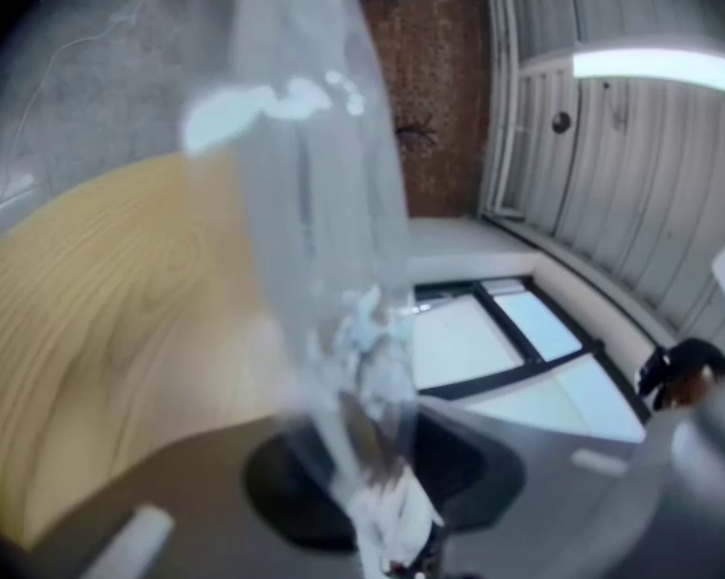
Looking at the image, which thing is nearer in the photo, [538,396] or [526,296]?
[538,396]

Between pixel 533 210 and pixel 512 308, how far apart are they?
1305 mm

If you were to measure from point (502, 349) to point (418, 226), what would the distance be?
60.97 inches

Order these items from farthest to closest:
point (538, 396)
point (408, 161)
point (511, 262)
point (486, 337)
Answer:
point (408, 161)
point (511, 262)
point (486, 337)
point (538, 396)

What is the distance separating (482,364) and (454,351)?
0.20m

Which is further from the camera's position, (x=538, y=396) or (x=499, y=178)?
(x=499, y=178)

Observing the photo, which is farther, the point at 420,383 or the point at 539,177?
the point at 539,177

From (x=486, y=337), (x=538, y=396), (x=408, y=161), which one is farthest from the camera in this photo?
(x=408, y=161)

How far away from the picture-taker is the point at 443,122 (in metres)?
1.81

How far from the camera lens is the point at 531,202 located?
180.5 centimetres

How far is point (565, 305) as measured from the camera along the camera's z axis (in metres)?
1.27

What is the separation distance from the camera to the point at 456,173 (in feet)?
7.08

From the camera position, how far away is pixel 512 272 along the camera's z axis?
64.12 inches

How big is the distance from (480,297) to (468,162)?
1.79m

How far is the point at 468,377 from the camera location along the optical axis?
3.355ft

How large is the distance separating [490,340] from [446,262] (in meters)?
0.69

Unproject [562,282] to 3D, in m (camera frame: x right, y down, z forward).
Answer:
(1.744, -0.082, 1.289)

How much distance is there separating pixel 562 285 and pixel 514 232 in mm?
931

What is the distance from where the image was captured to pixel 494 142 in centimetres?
178.1

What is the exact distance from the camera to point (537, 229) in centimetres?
178.8

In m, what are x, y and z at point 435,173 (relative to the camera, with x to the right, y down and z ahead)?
(0.856, -1.420, 2.155)

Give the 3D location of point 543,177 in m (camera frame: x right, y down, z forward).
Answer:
(1.937, -1.267, 1.544)

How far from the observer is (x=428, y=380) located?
3.472ft
